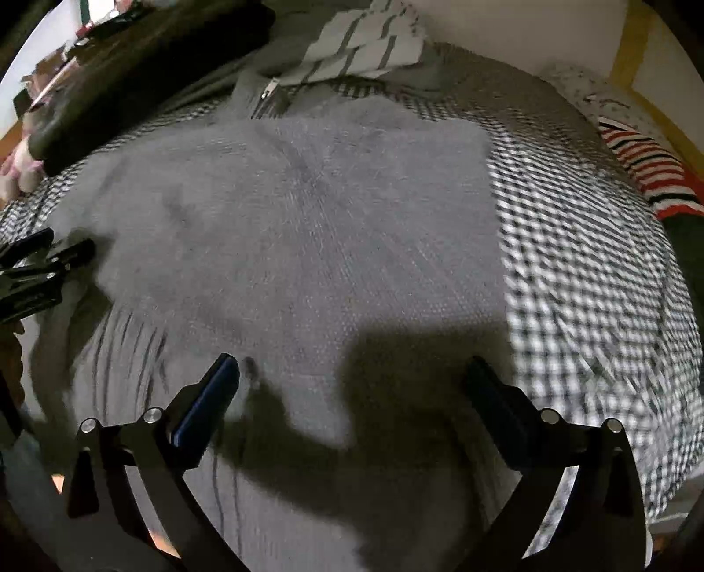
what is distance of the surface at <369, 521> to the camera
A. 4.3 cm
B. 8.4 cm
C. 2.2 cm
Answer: B. 8.4 cm
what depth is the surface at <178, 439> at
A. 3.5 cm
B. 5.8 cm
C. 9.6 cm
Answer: B. 5.8 cm
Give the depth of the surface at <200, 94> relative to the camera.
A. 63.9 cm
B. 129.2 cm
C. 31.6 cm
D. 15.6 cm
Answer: C. 31.6 cm
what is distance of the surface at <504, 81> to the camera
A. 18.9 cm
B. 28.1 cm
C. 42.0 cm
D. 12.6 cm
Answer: C. 42.0 cm
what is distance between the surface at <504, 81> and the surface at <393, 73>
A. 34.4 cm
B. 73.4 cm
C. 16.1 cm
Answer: A. 34.4 cm
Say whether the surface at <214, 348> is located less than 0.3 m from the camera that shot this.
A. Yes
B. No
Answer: A. Yes
